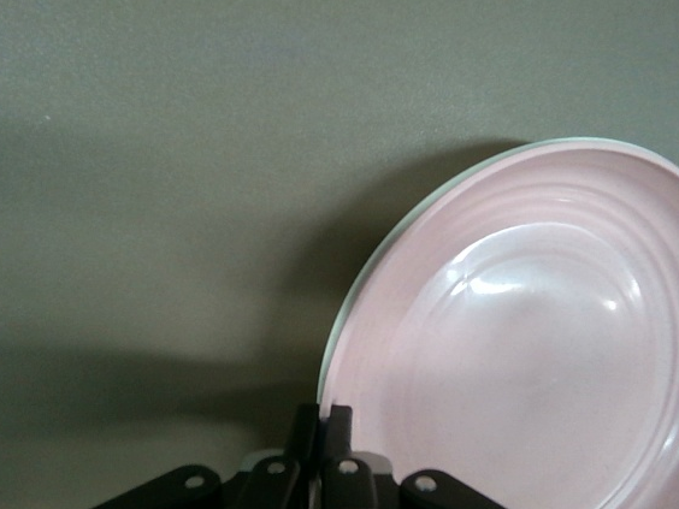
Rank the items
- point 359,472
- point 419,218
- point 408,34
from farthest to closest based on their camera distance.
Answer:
point 408,34
point 419,218
point 359,472

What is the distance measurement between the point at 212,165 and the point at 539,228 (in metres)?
0.116

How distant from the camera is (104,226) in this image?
0.159m

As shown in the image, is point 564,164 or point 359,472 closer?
point 359,472

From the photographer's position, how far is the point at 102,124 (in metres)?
0.152

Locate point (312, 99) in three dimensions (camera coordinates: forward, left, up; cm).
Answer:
(16.5, 0.9, 5.4)

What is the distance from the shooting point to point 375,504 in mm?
97

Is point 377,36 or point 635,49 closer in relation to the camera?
point 377,36

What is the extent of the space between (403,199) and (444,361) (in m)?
0.063

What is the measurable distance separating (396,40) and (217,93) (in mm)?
65

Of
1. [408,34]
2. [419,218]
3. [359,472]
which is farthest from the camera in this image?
[408,34]

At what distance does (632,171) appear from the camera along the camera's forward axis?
155mm

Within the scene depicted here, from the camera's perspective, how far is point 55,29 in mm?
144

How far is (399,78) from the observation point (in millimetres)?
170

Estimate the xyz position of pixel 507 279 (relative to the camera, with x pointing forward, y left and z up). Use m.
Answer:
(0.166, -0.060, -0.009)

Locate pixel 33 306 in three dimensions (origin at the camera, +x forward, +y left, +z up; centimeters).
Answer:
(15.9, 10.4, -1.8)

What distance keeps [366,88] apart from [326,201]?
43 millimetres

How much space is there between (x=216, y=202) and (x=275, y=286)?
0.037 metres

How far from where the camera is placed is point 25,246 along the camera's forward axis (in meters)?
0.155

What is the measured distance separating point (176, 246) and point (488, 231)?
0.108m

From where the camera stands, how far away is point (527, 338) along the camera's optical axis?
17.3 cm

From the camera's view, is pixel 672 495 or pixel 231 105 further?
pixel 672 495

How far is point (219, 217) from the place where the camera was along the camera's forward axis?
16.6 centimetres
